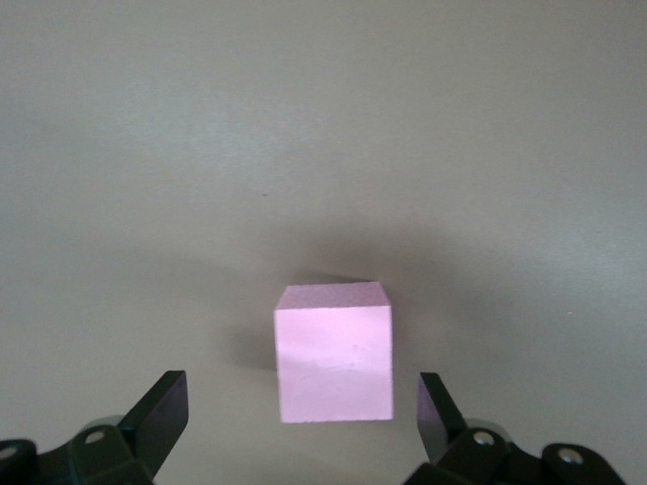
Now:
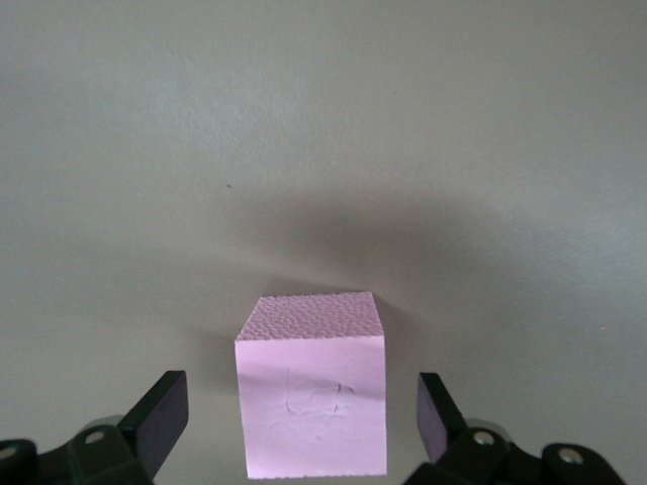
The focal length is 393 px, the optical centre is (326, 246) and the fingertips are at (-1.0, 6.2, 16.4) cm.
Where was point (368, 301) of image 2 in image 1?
[376, 287]
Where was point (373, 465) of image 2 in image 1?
[381, 411]
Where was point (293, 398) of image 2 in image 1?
[319, 356]
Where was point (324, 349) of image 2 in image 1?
[343, 316]
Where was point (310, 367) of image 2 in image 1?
[332, 331]
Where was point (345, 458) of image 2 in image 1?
[359, 405]
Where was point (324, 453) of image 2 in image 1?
[342, 401]
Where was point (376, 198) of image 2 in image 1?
[382, 205]
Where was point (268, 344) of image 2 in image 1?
[300, 312]
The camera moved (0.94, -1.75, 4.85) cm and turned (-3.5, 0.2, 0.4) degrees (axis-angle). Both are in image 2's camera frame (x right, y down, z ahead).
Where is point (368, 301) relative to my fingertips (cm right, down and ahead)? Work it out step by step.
In image 1: (376, 287)
Lens distortion: small
With the camera's turn undone = (376, 287) rotated by (3.5, -0.2, -0.4) degrees = (375, 263)
Shift in y = 263 - 301 = -38 px
Pixels from centre = 263 - 246 = 17 px
Depth = (focal length · move down - pixels from centre · move ahead) / shift = (393 · (-1.75) - 17 · 4.85) / (-38) = (-687.75 - 82.45) / (-38) = -770.2 / (-38) = 20.3 cm
Right of the camera = (x - centre x) · depth / focal length = (368 - 326) · 20.3 / 393 = 2.2 cm
Down from the camera = (y - centre y) · depth / focal length = (301 - 246) · 20.3 / 393 = 2.8 cm
From the fingertips = (right, down, depth) - fingertips = (2.2, 2.8, 20.3) - (-1.0, 6.2, 16.4) = (3.2, -3.4, 3.9) cm
Between the fingers? no
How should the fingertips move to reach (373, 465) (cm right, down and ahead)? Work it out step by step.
In image 1: (381, 411)
Lens distortion: small
With the camera's turn undone = (381, 411) rotated by (3.5, -0.2, -0.4) degrees = (379, 383)
Shift in y = 383 - 465 = -82 px
Pixels from centre = 383 - 246 = 137 px
Depth = (focal length · move down - pixels from centre · move ahead) / shift = (393 · (-1.75) - 137 · 4.85) / (-82) = (-687.75 - 664.45) / (-82) = -1352.2 / (-82) = 16.5 cm
Right of the camera = (x - centre x) · depth / focal length = (373 - 326) · 16.5 / 393 = 2.0 cm
Down from the camera = (y - centre y) · depth / focal length = (465 - 246) · 16.5 / 393 = 9.2 cm
From the fingertips = (right, down, depth) - fingertips = (2.0, 9.2, 16.5) - (-1.0, 6.2, 16.4) = (3.0, 3.0, 0.1) cm
Between the fingers? no
